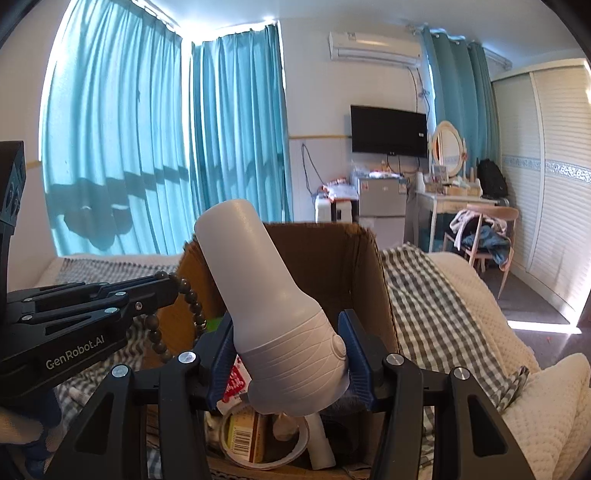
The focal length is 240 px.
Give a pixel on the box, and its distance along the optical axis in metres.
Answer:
(353, 270), 0.320 metres

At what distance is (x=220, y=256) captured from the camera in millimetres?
93

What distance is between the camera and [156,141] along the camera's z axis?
1446 millimetres

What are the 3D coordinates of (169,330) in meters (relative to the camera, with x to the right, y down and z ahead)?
(-0.133, 0.094, 0.212)

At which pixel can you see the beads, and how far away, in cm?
(192, 304), 16.8 cm

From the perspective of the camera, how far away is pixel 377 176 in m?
1.68

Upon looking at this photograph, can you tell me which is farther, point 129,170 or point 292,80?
point 292,80

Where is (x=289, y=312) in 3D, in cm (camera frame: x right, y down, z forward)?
(-0.2, 2.6, 8.4)

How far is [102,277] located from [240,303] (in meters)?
0.63

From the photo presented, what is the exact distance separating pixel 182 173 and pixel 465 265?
215.5 cm

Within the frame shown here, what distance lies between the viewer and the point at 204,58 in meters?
1.76

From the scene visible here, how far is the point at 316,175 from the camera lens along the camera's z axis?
2064 mm

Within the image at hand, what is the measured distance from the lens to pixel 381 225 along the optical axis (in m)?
1.76

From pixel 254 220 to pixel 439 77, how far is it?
260.0 centimetres

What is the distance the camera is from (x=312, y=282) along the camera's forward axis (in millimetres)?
348

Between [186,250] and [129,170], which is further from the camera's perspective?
[129,170]

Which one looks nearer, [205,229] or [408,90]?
[205,229]

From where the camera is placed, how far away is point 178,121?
1.78 m

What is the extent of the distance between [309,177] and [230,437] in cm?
205.8

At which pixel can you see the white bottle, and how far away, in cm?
[268, 300], 8.7 cm
